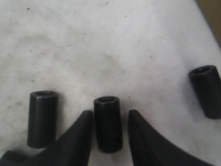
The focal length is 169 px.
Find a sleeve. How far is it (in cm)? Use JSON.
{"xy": [107, 131], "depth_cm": 10.5}
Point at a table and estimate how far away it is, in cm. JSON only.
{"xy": [104, 41], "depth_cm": 11.9}
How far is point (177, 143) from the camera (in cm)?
13.0
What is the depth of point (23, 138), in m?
0.122
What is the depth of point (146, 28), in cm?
12.1
